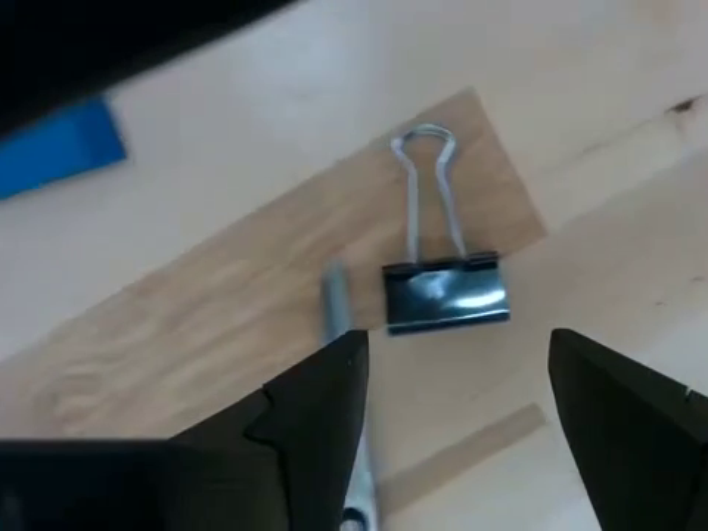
**Question:** What's the planar correction from the current tool axis to the clip at (446, 292) (centimetres)?
**Answer:** 0.3 cm left / 0.3 cm up

**Question:** Distance the end effector must still advance to draw level with the clip at (446, 292) (centimetres)?
**Answer:** ~2.8 cm

